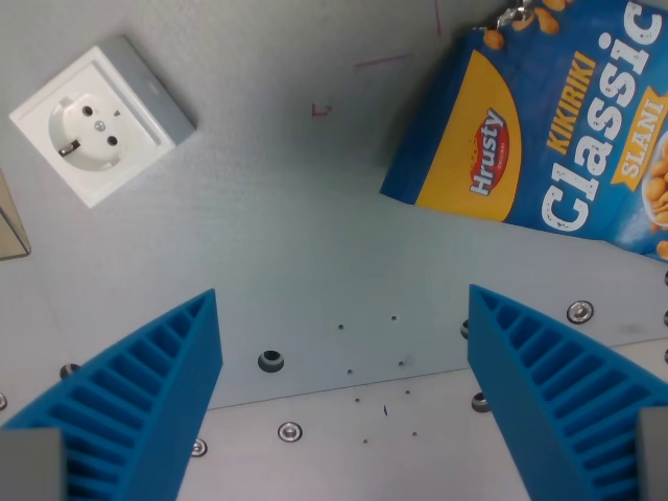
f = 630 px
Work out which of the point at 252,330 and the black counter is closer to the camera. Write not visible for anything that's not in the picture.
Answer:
not visible
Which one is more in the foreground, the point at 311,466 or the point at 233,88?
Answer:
point at 233,88
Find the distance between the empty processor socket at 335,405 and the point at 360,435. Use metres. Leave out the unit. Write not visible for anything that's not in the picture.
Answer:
not visible
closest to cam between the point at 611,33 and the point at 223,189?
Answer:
point at 611,33
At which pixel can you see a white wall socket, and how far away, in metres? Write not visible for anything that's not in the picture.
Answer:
99,117, 0.338 metres
